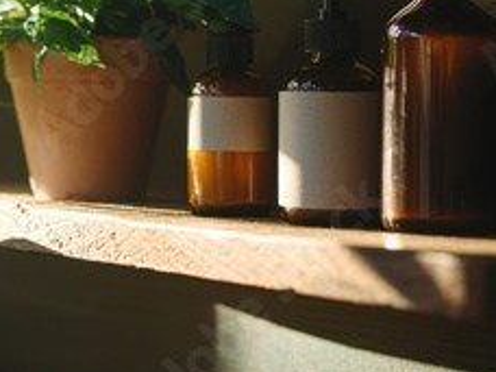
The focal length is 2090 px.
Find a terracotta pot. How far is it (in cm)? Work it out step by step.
Position in the image: (88, 120)
Edges: (94, 201), (96, 42)
Size in the image = √((96 - 94)² + (201 - 42)²) = 159 px
Physical size ≈ 10.7 cm
Distance = focal length · physical size / size in the image = 2090 · 10.7 / 159 = 140.6 cm
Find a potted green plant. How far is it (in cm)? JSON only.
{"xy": [33, 3], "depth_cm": 138.7}
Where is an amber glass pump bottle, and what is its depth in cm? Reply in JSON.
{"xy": [440, 92], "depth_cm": 118.5}
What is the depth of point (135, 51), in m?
1.41
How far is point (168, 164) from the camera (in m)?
1.53
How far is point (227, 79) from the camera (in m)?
1.31
